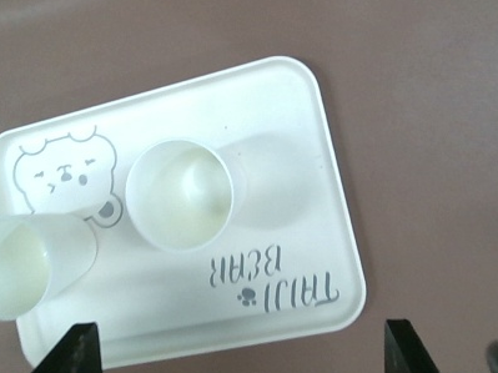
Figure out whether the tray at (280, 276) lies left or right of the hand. The tray at (280, 276)? right.
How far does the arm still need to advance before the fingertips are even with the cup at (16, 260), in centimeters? Approximately 19.6 cm.
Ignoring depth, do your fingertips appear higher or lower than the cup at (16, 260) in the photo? In the photo, the fingertips appear lower than the cup at (16, 260).
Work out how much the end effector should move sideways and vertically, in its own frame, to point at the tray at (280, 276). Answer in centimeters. Move the gripper 1.8 cm to the right and 6.7 cm down.
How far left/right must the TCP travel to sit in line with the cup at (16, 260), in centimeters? From here, 18.1 cm to the left.
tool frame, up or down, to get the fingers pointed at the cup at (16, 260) To aim directly at the cup at (16, 260), the end effector must shift, in its own frame, down.
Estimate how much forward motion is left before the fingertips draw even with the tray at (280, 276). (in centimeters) 22.2 cm forward.
